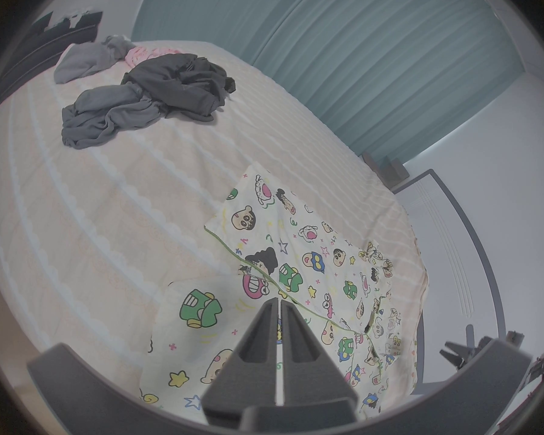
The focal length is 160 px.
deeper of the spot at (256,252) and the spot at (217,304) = The spot at (256,252).
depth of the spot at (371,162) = 131 centimetres.
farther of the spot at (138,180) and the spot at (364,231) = The spot at (364,231).
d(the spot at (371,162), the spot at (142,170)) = 166 centimetres.
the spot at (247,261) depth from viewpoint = 23 centimetres.
